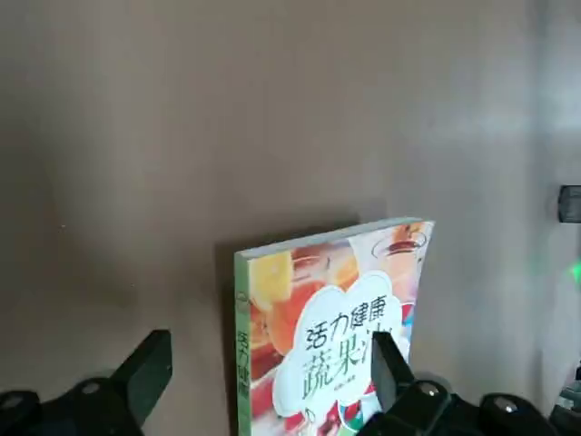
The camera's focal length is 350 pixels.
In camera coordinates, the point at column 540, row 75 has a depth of 58.7 cm.
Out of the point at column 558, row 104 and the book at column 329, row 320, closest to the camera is the book at column 329, row 320.
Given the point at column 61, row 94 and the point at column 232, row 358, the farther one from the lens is the point at column 232, row 358.
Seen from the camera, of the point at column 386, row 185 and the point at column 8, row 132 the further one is the point at column 386, row 185.
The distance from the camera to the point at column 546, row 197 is 65.0 cm.
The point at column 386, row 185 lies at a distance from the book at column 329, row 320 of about 13.9 cm.
